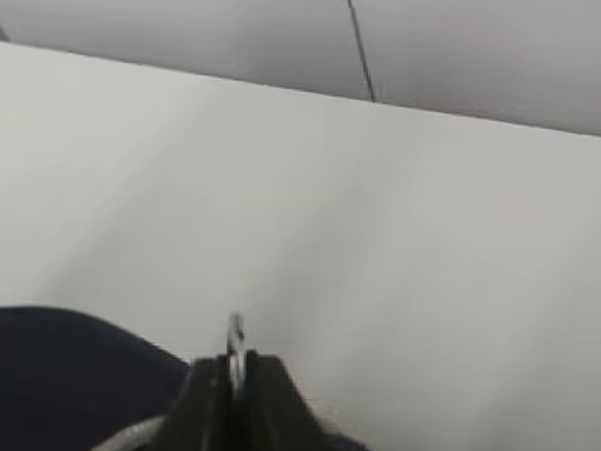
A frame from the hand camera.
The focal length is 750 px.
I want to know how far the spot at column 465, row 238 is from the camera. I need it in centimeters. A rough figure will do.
40 centimeters
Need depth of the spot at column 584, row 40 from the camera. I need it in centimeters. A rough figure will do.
41 centimeters
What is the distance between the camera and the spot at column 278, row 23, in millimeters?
511 millimeters
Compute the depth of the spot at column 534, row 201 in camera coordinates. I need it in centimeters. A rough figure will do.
41 centimeters
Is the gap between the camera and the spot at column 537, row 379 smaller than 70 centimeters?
Yes
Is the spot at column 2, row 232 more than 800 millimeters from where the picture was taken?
No
